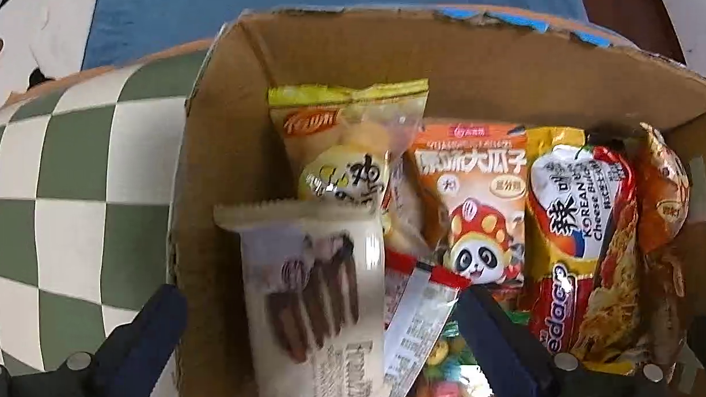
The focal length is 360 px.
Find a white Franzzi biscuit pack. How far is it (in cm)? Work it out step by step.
Location: (312, 259)
Edges: (247, 314), (384, 286)
Span in the image = √((384 - 247)² + (314 - 286)²) = 140 px
Actual span ≈ 6.3 cm
Depth = focal length × actual span / span in the image = 360 × 6.3 / 140 = 16.2 cm
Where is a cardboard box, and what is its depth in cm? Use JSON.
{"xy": [501, 64], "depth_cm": 14.2}
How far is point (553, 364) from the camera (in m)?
0.06
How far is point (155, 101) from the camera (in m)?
0.23
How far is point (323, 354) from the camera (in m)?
0.15
